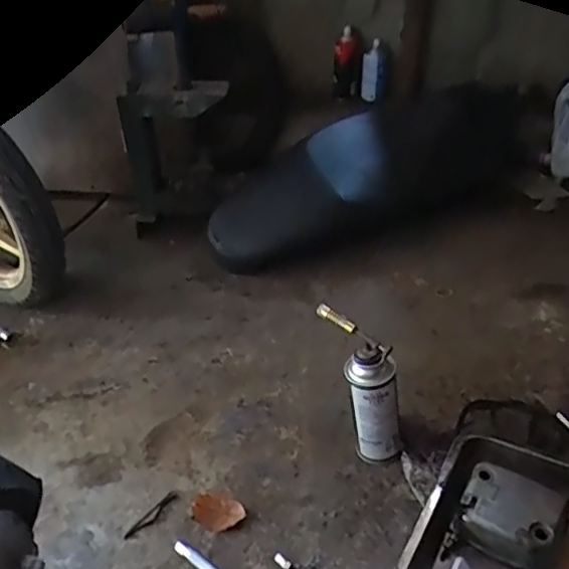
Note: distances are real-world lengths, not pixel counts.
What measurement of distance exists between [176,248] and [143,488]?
68.7cm

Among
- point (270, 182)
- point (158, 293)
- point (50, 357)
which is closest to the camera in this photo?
point (50, 357)

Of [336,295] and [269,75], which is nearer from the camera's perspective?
[336,295]

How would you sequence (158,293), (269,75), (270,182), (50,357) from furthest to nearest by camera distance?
(269,75)
(270,182)
(158,293)
(50,357)

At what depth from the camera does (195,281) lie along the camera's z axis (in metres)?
1.343

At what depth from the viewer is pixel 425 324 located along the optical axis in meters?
1.069

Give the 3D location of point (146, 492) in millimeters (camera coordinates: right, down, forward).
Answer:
(-200, 301, 879)

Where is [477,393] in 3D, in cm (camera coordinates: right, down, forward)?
(30.3, 17.2, 95.4)

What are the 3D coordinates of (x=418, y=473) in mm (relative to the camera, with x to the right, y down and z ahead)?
(186, 263, 842)

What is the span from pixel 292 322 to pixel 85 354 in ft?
1.294

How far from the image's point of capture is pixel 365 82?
1.662 m

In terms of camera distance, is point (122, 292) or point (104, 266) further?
point (104, 266)

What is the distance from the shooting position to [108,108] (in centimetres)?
147.6

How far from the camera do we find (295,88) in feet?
5.192

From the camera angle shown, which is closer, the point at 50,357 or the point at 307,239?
the point at 50,357

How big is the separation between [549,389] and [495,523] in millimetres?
293

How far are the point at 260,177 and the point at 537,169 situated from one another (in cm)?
70.7

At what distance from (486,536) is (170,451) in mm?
470

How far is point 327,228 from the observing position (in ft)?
4.472

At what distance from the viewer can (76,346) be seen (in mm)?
1163

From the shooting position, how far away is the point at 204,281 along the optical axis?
4.405 ft

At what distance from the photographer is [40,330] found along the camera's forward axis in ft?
3.935

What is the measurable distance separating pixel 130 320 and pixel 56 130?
24.51 inches
